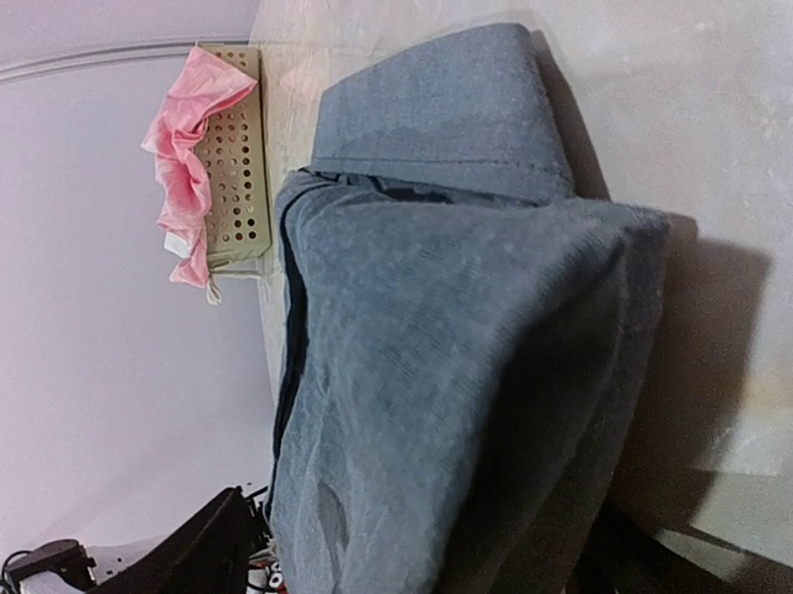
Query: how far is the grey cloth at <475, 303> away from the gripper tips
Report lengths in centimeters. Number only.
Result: 6.7
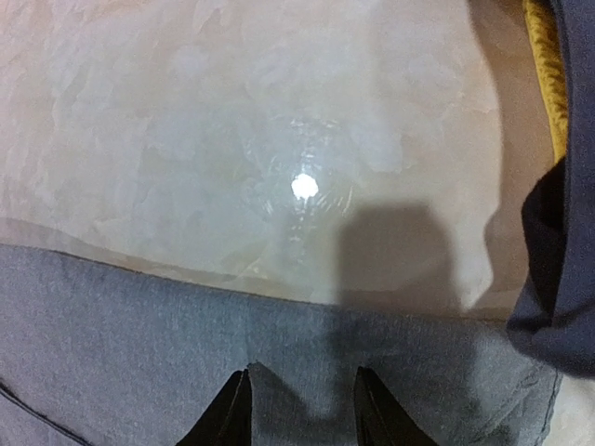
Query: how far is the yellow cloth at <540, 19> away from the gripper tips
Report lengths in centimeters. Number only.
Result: 14.7
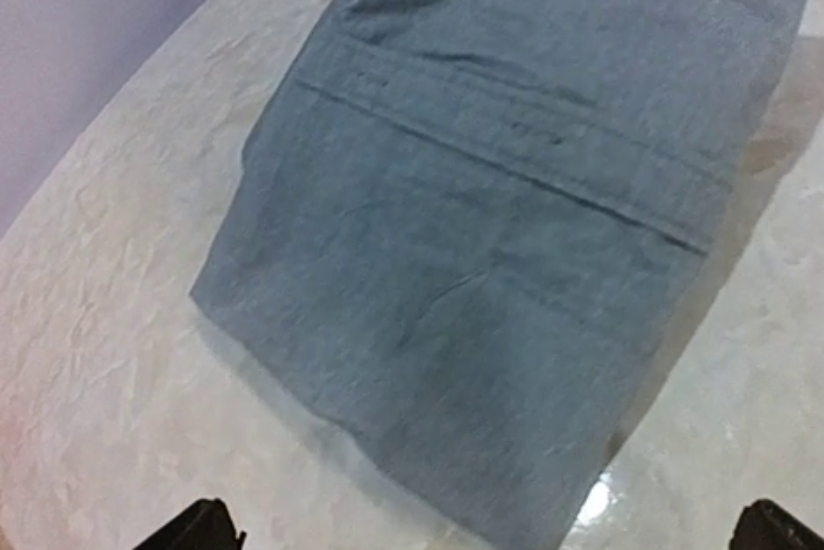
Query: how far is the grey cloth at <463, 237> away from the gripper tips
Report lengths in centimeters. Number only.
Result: 14.1
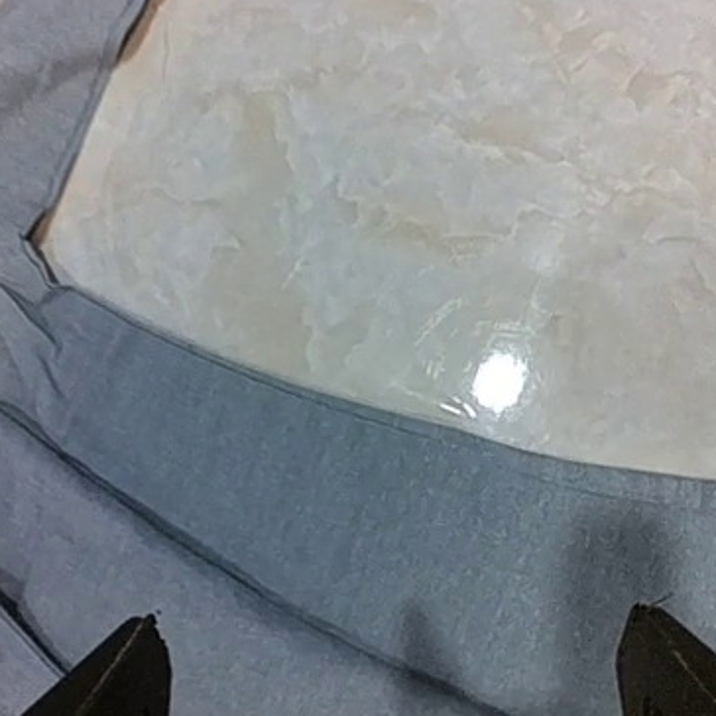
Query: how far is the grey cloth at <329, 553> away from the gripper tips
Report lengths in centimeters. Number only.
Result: 16.1
